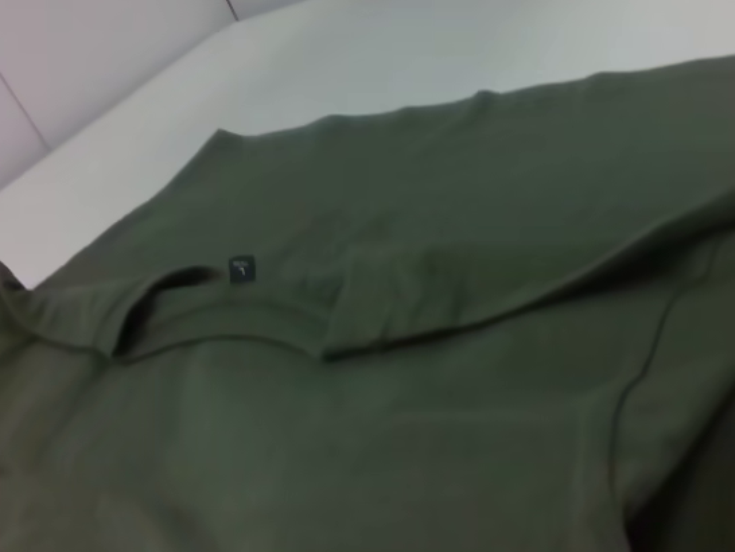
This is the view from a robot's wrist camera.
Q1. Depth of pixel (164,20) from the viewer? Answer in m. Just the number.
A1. 1.131

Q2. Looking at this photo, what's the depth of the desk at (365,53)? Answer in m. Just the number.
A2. 0.800

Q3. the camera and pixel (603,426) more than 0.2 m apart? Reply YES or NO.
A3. YES

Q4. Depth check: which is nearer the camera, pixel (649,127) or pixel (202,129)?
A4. pixel (649,127)

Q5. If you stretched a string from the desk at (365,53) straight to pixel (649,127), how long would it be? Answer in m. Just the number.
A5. 0.418

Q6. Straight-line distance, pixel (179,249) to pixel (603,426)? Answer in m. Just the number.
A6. 0.367

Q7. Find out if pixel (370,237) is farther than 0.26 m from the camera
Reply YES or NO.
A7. YES

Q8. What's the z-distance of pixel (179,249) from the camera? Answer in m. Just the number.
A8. 0.566

